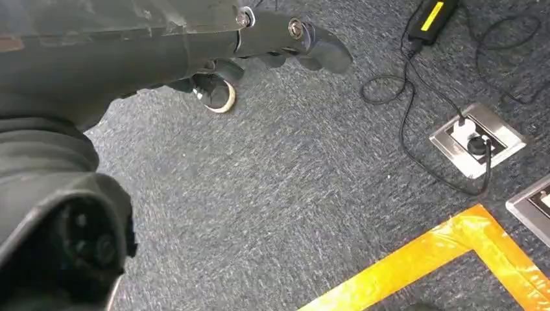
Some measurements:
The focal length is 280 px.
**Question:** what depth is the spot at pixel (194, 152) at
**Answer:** 0.891 m from the camera.

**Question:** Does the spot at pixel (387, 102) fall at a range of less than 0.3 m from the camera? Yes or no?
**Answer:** No.

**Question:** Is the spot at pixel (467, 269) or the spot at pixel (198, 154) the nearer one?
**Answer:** The spot at pixel (467, 269) is closer to the camera.

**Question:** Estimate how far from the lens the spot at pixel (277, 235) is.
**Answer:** About 0.667 m.

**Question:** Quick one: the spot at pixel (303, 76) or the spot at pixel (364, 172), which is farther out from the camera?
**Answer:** My answer is the spot at pixel (303, 76).

